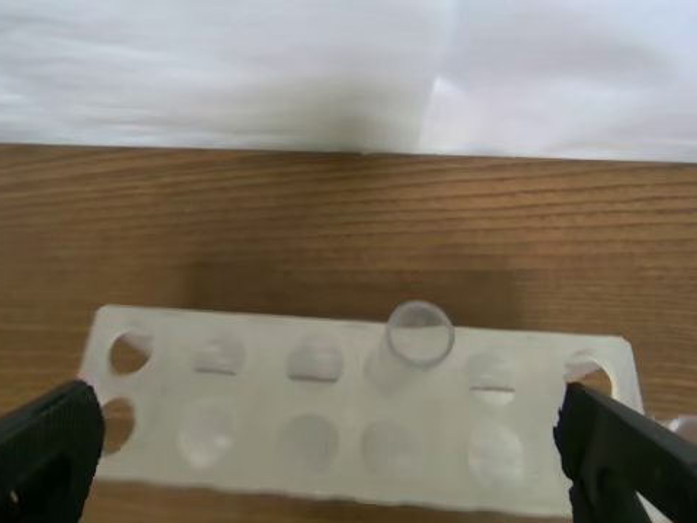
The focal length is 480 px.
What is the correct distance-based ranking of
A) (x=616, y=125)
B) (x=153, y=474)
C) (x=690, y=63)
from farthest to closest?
(x=616, y=125) > (x=690, y=63) > (x=153, y=474)

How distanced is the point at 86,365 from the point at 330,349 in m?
0.081

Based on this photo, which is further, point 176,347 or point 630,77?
point 630,77

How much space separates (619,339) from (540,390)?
30 millimetres

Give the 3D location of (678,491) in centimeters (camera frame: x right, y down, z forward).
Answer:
(4.6, 3.2, 6.7)

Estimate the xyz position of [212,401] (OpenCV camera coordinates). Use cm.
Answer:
(-4.4, 4.5, 15.0)

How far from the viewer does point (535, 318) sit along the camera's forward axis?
258mm

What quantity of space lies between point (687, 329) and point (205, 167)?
0.290 m

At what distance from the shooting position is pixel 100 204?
28.8 centimetres

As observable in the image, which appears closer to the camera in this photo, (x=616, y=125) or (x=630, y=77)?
(x=630, y=77)

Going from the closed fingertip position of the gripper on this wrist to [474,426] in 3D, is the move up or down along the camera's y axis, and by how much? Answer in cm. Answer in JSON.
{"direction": "down", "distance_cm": 2.1}

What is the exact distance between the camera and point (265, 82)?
25.8 centimetres

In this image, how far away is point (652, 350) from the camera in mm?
250

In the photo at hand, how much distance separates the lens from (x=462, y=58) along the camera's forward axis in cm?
24.0

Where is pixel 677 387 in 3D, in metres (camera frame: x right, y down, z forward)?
(0.165, 0.063, 0.242)

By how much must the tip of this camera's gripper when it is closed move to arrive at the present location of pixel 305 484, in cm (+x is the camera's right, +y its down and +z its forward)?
(-1.0, 3.8, 4.5)

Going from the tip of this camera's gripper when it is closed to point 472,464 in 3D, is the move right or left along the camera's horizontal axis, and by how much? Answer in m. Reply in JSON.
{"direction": "right", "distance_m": 0.041}

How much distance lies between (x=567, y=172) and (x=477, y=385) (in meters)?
0.201

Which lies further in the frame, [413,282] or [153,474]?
[413,282]

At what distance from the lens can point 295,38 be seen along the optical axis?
0.232 metres

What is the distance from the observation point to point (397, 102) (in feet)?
0.876

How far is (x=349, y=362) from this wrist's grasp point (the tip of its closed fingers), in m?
0.056

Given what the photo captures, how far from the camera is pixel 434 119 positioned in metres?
0.279

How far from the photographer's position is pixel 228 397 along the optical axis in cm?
15.1

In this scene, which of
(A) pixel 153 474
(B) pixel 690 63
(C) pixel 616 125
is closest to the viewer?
(A) pixel 153 474

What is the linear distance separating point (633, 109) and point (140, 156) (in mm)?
296

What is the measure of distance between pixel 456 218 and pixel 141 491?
0.221 metres
